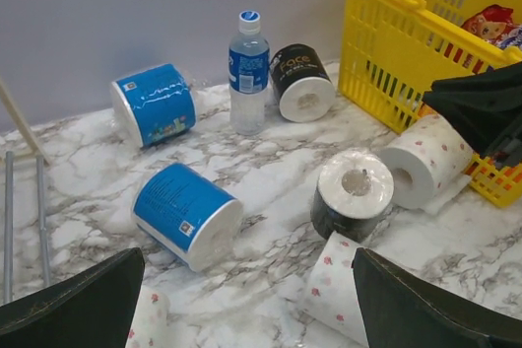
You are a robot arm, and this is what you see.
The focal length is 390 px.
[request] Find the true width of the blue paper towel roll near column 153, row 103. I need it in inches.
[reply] 4.8 in
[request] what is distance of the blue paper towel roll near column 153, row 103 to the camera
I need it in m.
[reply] 0.598 m
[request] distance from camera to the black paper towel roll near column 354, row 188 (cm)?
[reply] 50.6 cm
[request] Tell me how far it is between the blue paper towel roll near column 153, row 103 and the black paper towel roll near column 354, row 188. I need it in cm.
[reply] 33.4 cm
